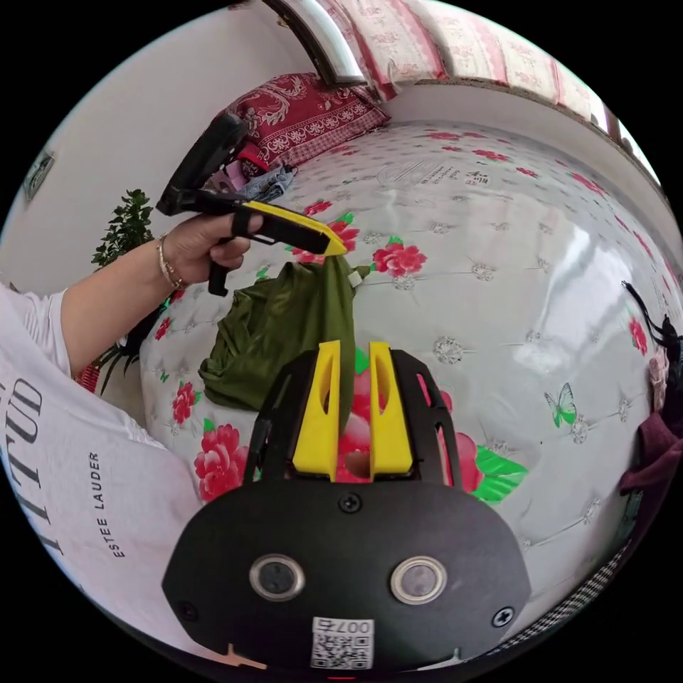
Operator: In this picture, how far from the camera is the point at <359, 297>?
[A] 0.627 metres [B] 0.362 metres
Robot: [B]
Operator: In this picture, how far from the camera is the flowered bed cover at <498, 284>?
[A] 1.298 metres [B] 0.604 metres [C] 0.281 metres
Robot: [C]
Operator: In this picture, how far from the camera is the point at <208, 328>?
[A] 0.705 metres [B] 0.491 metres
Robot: [B]
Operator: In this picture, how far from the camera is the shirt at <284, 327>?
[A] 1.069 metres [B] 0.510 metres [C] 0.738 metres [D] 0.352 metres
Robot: [D]
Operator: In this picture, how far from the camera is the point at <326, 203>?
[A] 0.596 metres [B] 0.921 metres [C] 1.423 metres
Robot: [A]
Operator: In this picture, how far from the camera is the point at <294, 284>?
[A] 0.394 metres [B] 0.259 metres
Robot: [A]
